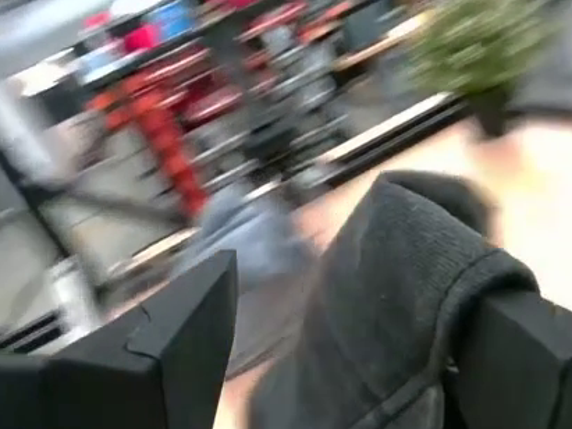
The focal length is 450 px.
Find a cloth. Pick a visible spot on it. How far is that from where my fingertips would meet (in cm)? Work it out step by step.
Where the fingertips would meet: at (326, 265), depth ≈ 10.9 cm
Cloth: at (248, 227), depth ≈ 42.5 cm
Forward = object depth - fingertip depth = 42.5 - 10.9 = 31.6 cm
Right of the fingertips ≈ -4.3 cm
Down from the fingertips ≈ 1.8 cm
Distance = sqrt(forward^2 + right^2 + down^2) = sqrt(31.6^2 + (-4.3)^2 + 1.8^2) = 31.9 cm
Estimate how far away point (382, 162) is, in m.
0.77
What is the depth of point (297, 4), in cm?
229.9
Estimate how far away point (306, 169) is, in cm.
77.7
